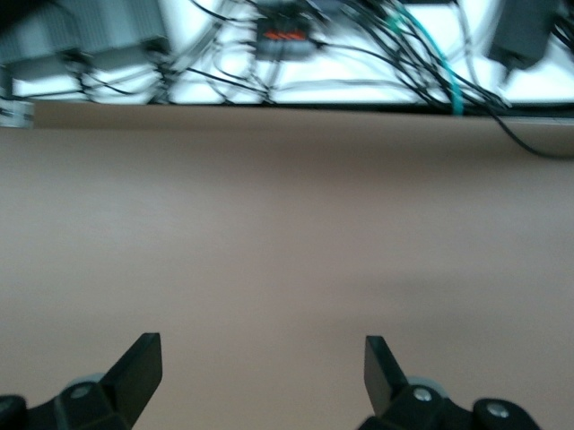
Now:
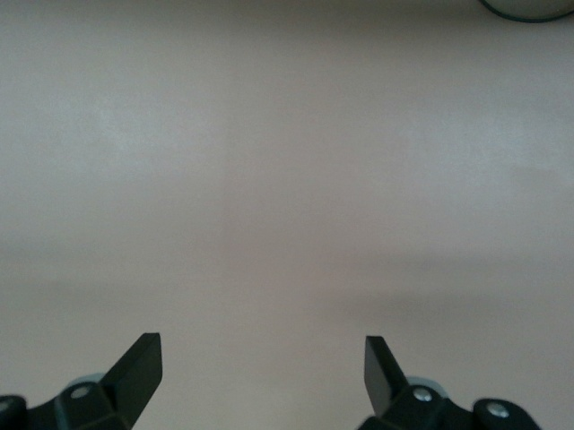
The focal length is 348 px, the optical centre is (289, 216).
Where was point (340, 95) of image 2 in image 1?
[394, 239]
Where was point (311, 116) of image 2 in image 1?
[367, 262]
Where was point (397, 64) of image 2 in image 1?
[449, 207]
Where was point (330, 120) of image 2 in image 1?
[386, 265]
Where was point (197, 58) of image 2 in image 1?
[249, 209]
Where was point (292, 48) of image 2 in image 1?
[344, 195]
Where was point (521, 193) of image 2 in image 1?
out of view
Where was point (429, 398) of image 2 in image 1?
on the gripper
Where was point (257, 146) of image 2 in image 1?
[312, 295]
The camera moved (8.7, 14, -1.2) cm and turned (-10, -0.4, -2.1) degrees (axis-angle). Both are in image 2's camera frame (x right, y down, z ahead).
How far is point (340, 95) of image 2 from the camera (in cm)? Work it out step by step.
In image 1: (394, 239)
Lens distortion: small
Without the rotation = (394, 239) rotated by (10, 0.4, 2.1) degrees = (397, 182)
Shift in y = 182 - 95 = 87 px
Pixels from centre = 182 - 216 = -34 px
Depth = (focal length · move down - pixels from centre · move ahead) / shift = (348 · 14 - (-34) · (-1.2)) / 87 = (4872 - 40.8) / 87 = 4831.2 / 87 = 55.5 cm
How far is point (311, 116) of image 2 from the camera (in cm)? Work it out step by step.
In image 1: (367, 262)
Lens distortion: small
Without the rotation = (367, 262) rotated by (10, 0.4, 2.1) degrees = (368, 204)
Shift in y = 204 - 116 = 88 px
Pixels from centre = 204 - 216 = -12 px
Depth = (focal length · move down - pixels from centre · move ahead) / shift = (348 · 14 - (-12) · (-1.2)) / 88 = (4872 - 14.4) / 88 = 4857.6 / 88 = 55.2 cm
